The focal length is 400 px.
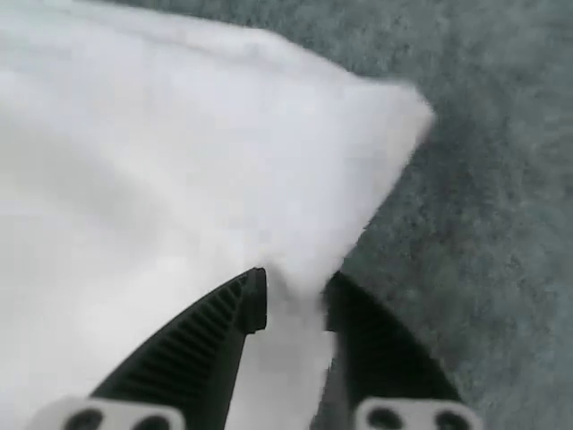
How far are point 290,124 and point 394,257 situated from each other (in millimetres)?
73

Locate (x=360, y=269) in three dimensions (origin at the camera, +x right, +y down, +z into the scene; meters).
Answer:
(0.028, 0.023, 0.171)

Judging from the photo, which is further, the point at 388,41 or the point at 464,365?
the point at 464,365

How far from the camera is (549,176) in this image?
17.7 cm

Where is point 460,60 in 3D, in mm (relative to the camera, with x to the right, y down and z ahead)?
(64, -60, 156)

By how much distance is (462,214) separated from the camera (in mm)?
175

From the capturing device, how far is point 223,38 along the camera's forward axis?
0.462 ft

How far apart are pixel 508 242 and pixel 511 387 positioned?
3.22 inches

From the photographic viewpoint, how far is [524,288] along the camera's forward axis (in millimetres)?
192

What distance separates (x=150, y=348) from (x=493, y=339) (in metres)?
0.169

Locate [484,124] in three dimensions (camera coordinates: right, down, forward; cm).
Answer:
(7.7, -3.7, 16.4)

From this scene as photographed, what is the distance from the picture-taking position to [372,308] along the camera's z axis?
0.112 meters

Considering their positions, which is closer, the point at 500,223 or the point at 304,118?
the point at 304,118

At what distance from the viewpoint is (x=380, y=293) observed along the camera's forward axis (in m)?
0.177

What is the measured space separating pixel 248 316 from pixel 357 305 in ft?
0.105

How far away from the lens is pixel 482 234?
178 millimetres

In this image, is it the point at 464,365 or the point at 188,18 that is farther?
the point at 464,365

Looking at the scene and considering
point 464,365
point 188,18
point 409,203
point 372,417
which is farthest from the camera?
point 464,365

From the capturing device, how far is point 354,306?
0.370ft

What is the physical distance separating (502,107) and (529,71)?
0.018 metres

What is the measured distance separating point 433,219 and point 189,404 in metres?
0.128

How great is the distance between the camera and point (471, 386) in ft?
0.662

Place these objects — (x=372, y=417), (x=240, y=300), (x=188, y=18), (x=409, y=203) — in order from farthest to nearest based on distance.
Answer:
(x=409, y=203), (x=188, y=18), (x=240, y=300), (x=372, y=417)
